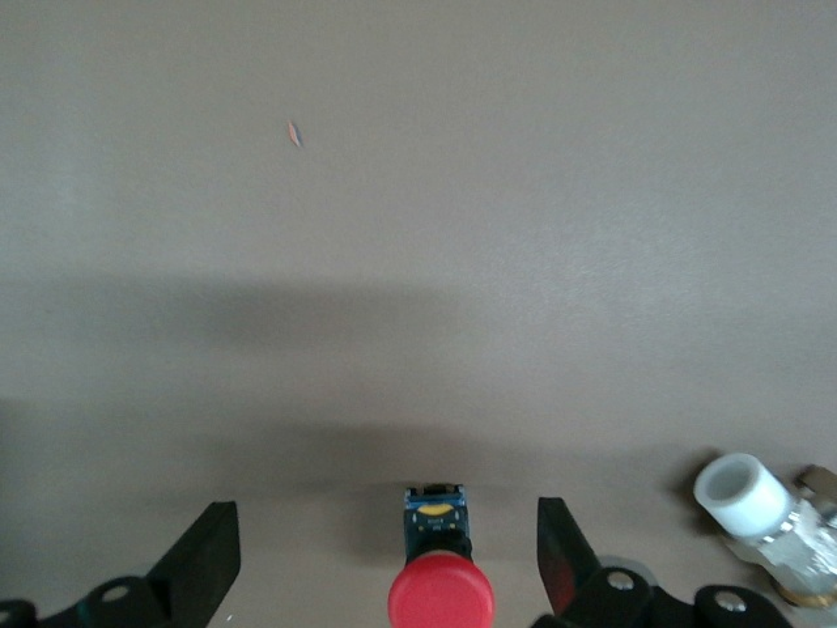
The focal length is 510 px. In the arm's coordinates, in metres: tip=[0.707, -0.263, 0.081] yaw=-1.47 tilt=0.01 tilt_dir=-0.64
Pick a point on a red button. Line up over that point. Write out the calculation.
Red button: at (442, 597)
Going straight down, the gripper lands at: (401, 428)
Error right in the picture ≈ 0.017 m
Error up in the picture ≈ -0.042 m
Picture right, in the arm's axes = (cos(yaw), sin(yaw)) = (cos(-1.47), sin(-1.47)) = (0.101, -0.995)
Picture up, in the arm's axes = (-sin(yaw), cos(yaw)) = (0.995, 0.101)
Move = error right × picture right + error up × picture up = 0.017 × (0.101, -0.995) + (-0.042) × (0.995, 0.101) = (-0.040, -0.021) m
Target = tip + move = (0.707, -0.263) + (-0.040, -0.021) = (0.667, -0.284) m
Distance to move = √((-0.040)² + (-0.021)²) = 0.045 m
Lined up already (within 0.02 m)? 0.045 ≥ 0.02, so no
